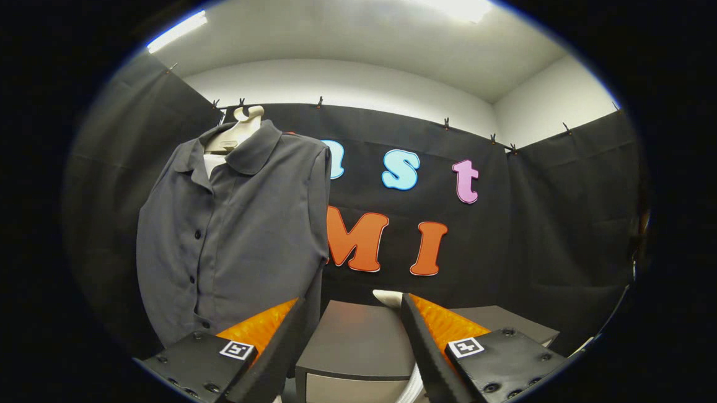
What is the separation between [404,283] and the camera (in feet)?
3.032

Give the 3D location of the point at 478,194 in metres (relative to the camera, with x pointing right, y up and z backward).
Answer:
(0.701, 0.059, -1.047)

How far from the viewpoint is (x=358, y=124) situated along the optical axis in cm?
108.1

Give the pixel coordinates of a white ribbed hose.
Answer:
[402,398]

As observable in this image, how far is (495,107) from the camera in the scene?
6.147 ft

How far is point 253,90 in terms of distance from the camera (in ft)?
5.547

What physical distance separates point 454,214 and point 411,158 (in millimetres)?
416

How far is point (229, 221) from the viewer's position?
11.41 inches

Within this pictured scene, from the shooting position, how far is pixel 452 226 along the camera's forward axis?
998 millimetres

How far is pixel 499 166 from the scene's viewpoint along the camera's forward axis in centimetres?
110.8

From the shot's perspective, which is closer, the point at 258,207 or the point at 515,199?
the point at 258,207

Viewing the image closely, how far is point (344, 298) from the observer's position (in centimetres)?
88.6

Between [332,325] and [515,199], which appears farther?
[515,199]

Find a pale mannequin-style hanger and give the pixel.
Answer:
(243, 127)

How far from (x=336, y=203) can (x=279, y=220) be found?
668 millimetres

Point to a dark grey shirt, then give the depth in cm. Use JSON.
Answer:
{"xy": [238, 234], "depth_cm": 28.6}

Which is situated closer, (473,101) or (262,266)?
(262,266)

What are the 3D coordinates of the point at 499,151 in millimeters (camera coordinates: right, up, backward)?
(985, 423, -1141)

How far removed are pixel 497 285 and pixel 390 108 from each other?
1893 millimetres

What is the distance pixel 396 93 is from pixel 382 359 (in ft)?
7.459
